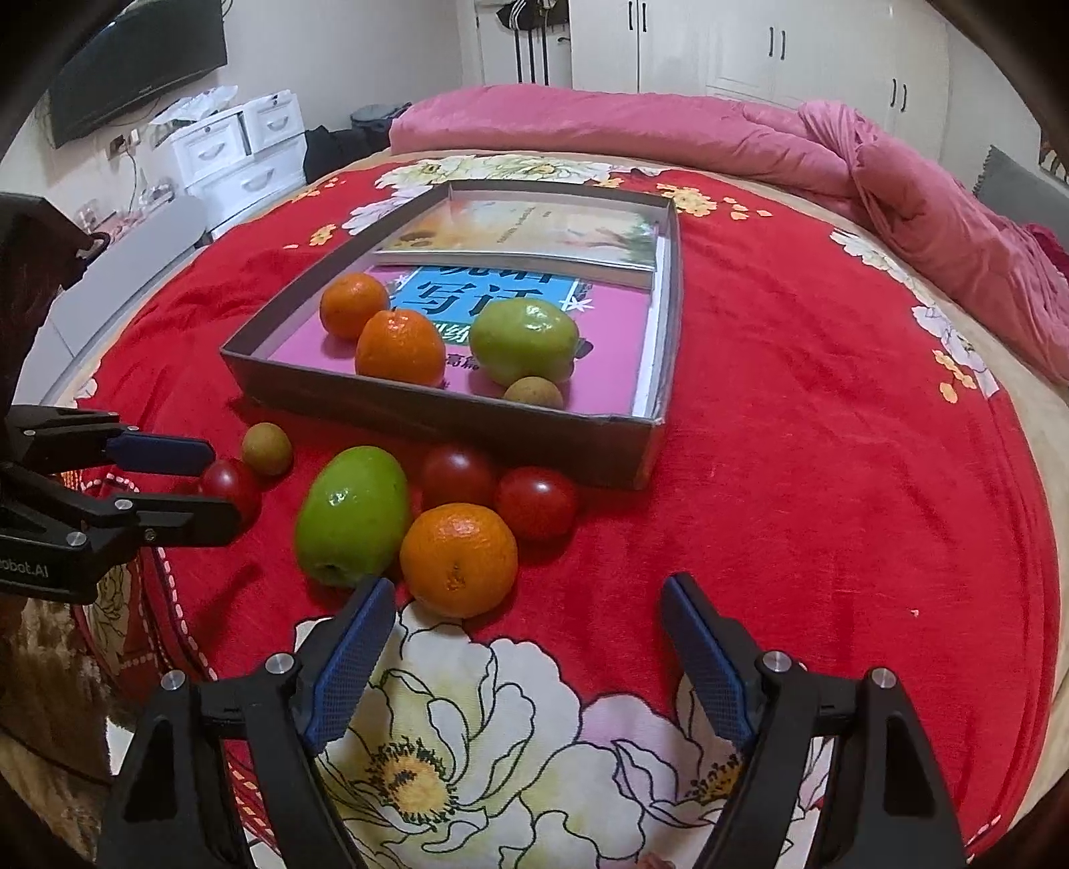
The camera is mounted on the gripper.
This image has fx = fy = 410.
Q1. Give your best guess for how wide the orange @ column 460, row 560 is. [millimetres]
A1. 39 mm

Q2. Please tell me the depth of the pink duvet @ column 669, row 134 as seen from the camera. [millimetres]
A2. 487 mm

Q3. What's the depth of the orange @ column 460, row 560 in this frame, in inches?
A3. 4.8 in

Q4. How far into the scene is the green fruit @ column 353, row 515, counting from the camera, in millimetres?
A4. 124 mm

